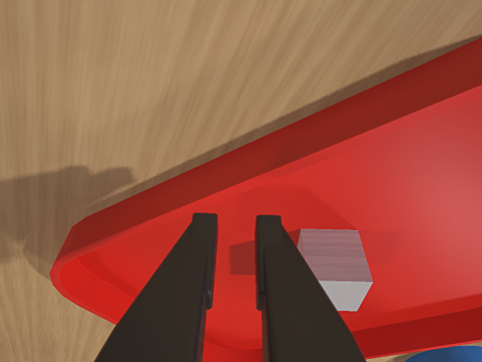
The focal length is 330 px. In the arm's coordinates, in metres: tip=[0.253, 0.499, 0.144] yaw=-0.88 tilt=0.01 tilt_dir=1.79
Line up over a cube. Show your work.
Cube: pixel (337, 265)
Where the gripper would land: (240, 132)
Offset right in the picture ≈ 0.053 m
Offset up in the picture ≈ -0.063 m
Picture right, in the arm's axes = (cos(yaw), sin(yaw)) = (cos(-0.88), sin(-0.88)) = (0.637, -0.771)
Picture up, in the arm's axes = (-sin(yaw), cos(yaw)) = (0.771, 0.637)
Move = offset right · picture right + offset up · picture up = 0.053 · (0.637, -0.771) + (-0.063) · (0.771, 0.637) = (-0.015, -0.081) m
Goal = tip + move = (0.253, 0.499) + (-0.015, -0.081) = (0.238, 0.418) m
Distance to move = √((-0.015)² + (-0.081)²) = 0.082 m
Lined up already (within 0.02 m)? 0.082 ≥ 0.02, so no
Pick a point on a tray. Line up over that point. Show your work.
Tray: pixel (359, 189)
Where the gripper would land: (240, 132)
Offset right in the picture ≈ 0.060 m
Offset up in the picture ≈ -0.030 m
Picture right, in the arm's axes = (cos(yaw), sin(yaw)) = (cos(-0.88), sin(-0.88)) = (0.637, -0.771)
Picture up, in the arm's axes = (-sin(yaw), cos(yaw)) = (0.771, 0.637)
Move = offset right · picture right + offset up · picture up = 0.060 · (0.637, -0.771) + (-0.030) · (0.771, 0.637) = (0.015, -0.065) m
Goal = tip + move = (0.253, 0.499) + (0.015, -0.065) = (0.268, 0.434) m
Distance to move = √(0.015² + (-0.065)²) = 0.067 m
Lined up already (within 0.02 m)? 0.067 ≥ 0.02, so no
